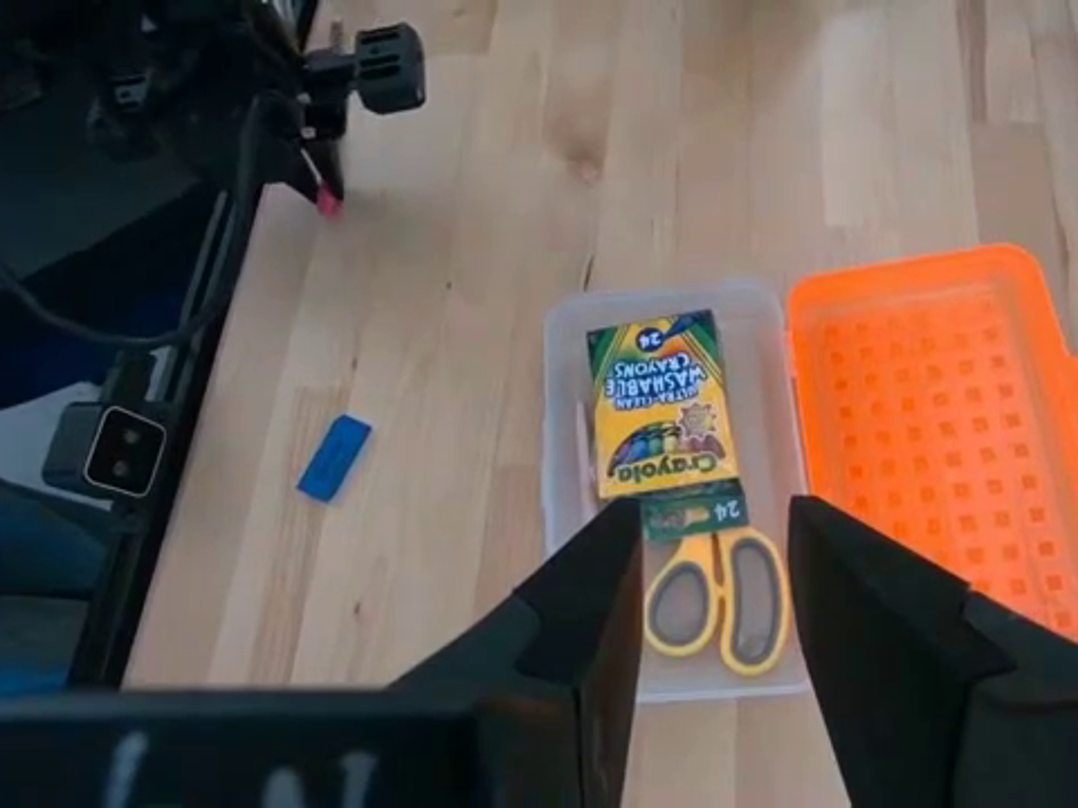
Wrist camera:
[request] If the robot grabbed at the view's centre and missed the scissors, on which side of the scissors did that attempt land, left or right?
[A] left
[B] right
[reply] [A] left
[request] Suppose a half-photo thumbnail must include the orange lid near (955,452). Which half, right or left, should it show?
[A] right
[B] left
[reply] [A] right
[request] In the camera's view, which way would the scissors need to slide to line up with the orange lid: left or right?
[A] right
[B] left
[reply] [A] right
